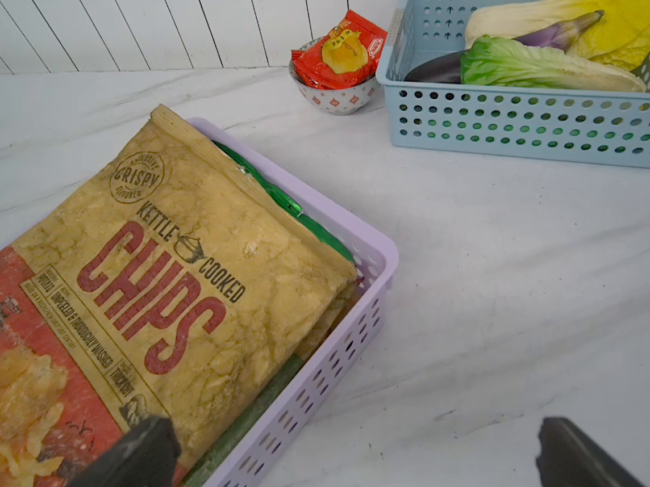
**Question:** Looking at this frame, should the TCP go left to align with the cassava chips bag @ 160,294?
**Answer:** Yes

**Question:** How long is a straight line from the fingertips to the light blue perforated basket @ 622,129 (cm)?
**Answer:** 37.2cm

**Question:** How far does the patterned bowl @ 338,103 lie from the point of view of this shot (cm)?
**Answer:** 43.2cm

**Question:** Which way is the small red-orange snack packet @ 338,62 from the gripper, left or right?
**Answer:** Left

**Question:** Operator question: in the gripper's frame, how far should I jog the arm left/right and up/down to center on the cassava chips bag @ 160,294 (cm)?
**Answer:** Left by 13.3cm / down by 6.9cm

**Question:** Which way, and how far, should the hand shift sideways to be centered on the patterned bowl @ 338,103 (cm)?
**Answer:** Left by 2.3cm

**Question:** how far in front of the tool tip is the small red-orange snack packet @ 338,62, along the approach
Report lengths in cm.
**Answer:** 41.5cm

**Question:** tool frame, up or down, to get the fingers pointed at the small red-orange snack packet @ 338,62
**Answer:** Up

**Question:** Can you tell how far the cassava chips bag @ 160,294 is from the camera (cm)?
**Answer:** 25.7cm

